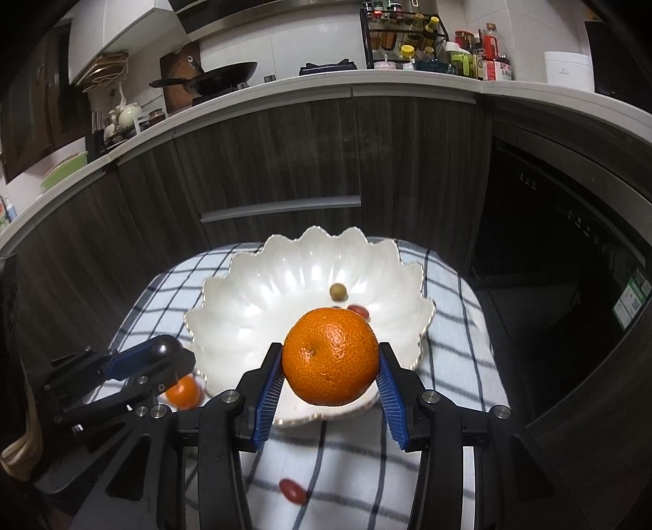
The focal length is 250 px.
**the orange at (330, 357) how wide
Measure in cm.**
About 4.2 centimeters.

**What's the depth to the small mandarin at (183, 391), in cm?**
It's about 22.9 centimeters away.

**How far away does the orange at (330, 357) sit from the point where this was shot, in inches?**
3.8 inches, roughly.

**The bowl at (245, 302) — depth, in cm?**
Close to 34.4 centimeters.

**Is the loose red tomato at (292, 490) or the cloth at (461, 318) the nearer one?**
the loose red tomato

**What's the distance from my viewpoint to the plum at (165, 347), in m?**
Roughly 0.142 meters from the viewpoint.

